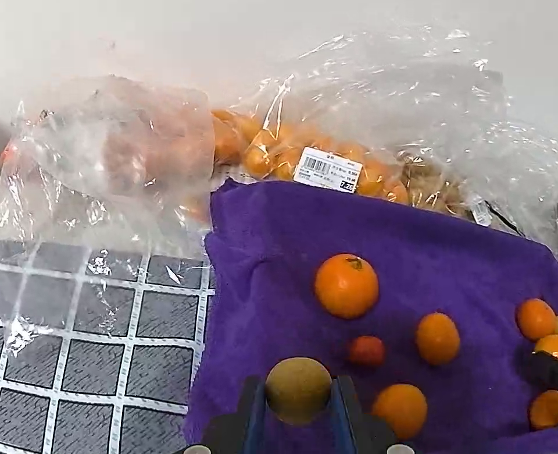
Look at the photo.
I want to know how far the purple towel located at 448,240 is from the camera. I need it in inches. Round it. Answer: 12
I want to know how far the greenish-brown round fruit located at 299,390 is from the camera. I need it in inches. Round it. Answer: 4
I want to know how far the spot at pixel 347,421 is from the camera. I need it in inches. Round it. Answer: 3
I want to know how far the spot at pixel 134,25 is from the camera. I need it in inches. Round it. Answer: 12
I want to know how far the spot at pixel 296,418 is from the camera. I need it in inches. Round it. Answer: 4
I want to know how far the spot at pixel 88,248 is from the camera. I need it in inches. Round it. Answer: 9
